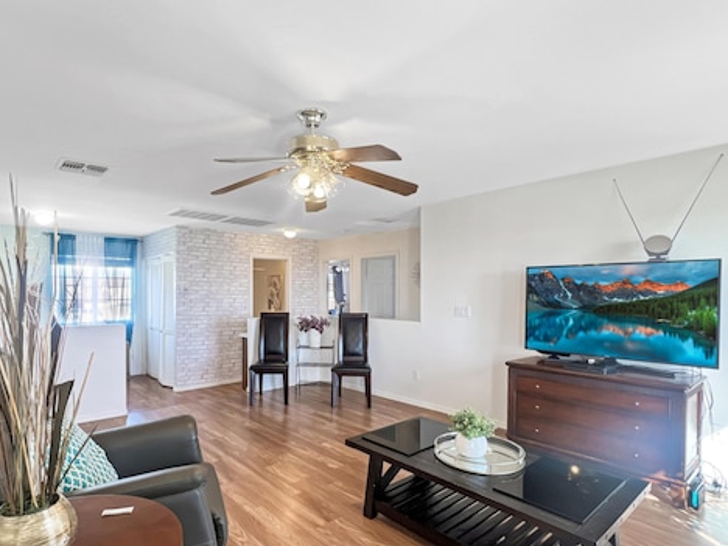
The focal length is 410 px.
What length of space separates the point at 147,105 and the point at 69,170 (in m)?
1.56

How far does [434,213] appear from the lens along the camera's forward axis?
4813 mm

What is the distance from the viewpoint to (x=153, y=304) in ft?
20.4

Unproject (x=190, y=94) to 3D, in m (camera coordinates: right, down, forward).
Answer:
(-0.92, -0.92, 2.16)

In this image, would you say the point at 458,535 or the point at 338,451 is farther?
the point at 338,451

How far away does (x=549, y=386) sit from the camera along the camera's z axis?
131 inches

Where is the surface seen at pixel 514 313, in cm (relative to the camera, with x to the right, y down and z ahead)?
(145, 42, 408)

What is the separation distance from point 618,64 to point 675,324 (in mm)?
1906

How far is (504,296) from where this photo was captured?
4.16 meters

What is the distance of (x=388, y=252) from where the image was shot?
6.40m

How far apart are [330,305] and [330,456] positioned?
13.4 feet

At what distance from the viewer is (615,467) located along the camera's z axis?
2.93 metres

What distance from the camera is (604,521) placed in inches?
64.8

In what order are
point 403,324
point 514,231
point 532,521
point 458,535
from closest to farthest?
1. point 532,521
2. point 458,535
3. point 514,231
4. point 403,324

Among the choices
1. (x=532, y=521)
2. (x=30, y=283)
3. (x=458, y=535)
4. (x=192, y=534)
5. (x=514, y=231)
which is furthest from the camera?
(x=514, y=231)

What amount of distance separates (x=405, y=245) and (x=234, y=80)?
440 cm

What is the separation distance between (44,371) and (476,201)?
4.15 metres

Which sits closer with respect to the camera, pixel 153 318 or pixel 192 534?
pixel 192 534

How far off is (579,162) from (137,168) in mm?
3548

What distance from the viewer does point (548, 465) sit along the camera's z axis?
2.20m

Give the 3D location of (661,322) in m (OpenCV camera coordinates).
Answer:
(2.12, 0.38, 3.06)

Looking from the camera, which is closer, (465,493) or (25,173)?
(465,493)

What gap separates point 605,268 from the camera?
3.33 metres
